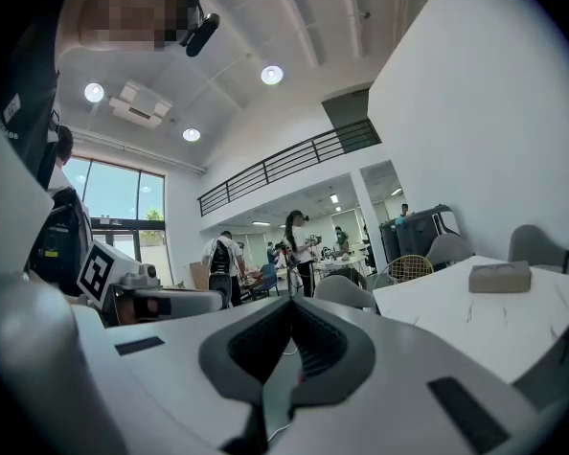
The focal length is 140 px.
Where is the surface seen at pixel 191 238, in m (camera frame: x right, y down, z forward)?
(-3.326, 0.408, 4.665)

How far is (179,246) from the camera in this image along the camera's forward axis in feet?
13.888

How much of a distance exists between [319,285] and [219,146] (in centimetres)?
600.3

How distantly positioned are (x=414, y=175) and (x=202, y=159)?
693.0 centimetres

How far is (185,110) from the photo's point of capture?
3.316 m

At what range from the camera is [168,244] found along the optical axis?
3987mm

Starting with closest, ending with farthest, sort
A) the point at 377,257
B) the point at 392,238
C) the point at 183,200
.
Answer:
the point at 392,238 → the point at 377,257 → the point at 183,200

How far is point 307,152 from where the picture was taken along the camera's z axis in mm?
3645

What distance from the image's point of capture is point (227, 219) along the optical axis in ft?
15.412

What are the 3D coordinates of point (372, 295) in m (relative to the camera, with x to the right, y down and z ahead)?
(0.599, 0.473, 0.837)

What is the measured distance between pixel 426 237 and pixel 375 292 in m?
1.130

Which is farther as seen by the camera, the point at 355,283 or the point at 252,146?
the point at 252,146

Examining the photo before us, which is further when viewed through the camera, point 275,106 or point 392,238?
point 275,106

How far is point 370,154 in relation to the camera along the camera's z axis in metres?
2.827

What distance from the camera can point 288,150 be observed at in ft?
12.643

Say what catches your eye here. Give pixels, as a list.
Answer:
- table (485,322)

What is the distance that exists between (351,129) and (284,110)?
90.84 inches

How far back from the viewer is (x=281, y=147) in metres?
3.991
